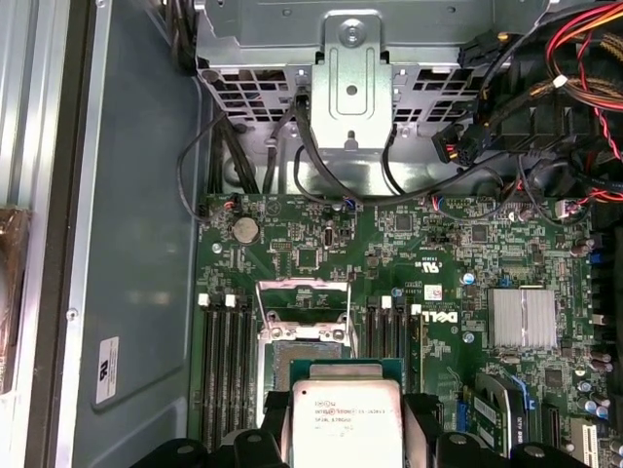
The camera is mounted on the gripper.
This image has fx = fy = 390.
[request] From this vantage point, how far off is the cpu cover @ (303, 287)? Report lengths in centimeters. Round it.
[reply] That's 30 cm.
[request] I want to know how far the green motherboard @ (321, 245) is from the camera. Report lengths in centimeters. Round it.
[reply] 30 cm.
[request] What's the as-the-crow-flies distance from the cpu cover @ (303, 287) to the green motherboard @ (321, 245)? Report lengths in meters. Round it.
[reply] I get 0.04 m.
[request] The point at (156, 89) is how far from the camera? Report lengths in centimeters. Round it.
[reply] Somewhere near 23 cm.
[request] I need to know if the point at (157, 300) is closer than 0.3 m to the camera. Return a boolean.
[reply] true
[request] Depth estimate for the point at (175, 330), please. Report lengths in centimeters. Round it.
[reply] Its depth is about 27 cm.
